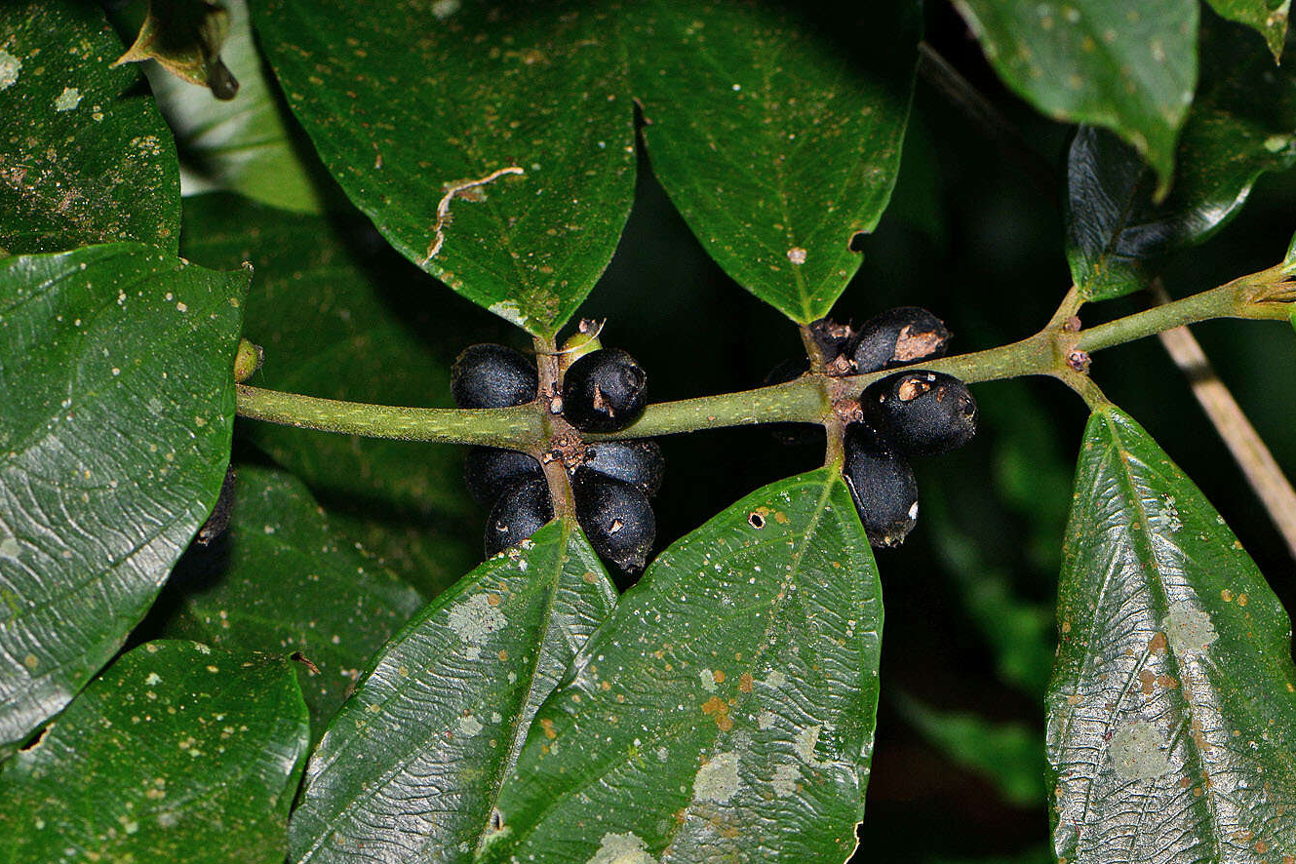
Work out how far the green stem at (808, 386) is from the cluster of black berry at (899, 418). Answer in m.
0.010 m.
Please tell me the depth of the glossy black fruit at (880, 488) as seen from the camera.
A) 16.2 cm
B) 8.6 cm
A)
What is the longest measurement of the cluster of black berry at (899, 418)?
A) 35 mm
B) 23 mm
B)
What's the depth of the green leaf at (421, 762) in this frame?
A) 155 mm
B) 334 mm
A)
